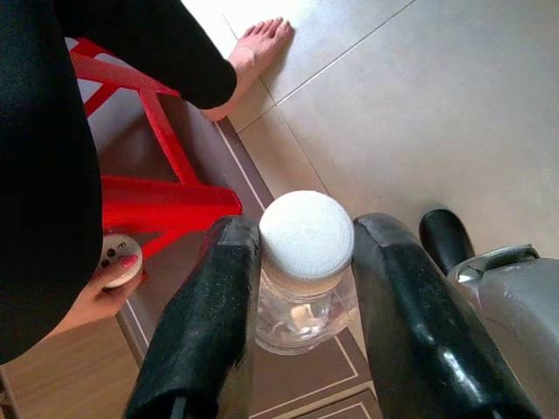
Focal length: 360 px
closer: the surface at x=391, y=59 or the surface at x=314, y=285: surface at x=314, y=285
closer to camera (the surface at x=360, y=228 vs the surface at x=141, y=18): surface at x=360, y=228
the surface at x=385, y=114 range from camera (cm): 62
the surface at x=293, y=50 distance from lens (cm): 67
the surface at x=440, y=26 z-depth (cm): 58
